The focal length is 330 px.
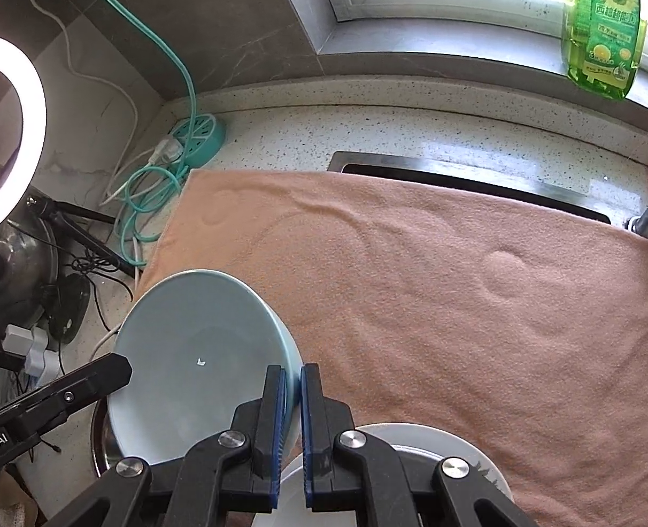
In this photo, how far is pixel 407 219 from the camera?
308 mm

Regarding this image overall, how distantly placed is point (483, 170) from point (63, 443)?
2.412 feet

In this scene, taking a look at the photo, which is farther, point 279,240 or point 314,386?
point 279,240

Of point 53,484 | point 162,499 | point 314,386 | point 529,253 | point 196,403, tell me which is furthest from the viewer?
point 53,484

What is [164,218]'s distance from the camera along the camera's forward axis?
47.3 cm

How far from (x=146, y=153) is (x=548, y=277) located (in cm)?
59.9

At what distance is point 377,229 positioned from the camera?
0.312m

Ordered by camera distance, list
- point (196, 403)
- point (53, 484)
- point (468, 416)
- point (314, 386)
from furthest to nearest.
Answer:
point (53, 484), point (468, 416), point (196, 403), point (314, 386)

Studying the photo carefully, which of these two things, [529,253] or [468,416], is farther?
[529,253]

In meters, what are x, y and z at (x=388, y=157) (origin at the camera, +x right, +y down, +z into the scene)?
(0.080, -0.130, 0.386)

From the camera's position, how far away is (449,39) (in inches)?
13.21

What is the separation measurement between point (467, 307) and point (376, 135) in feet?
0.853

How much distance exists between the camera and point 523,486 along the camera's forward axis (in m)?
0.179

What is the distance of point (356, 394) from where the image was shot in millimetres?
254

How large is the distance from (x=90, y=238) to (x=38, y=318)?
295 mm

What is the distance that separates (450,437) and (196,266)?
309mm

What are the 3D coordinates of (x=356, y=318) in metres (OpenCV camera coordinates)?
(0.029, 0.047, 0.280)

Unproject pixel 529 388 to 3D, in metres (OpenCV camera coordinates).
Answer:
(0.165, 0.094, 0.211)

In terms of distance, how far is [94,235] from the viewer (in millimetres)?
484

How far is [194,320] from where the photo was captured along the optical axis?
0.513 ft

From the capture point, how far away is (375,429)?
0.701 ft

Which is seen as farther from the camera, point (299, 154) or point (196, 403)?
point (299, 154)

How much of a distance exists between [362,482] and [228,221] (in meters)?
0.349
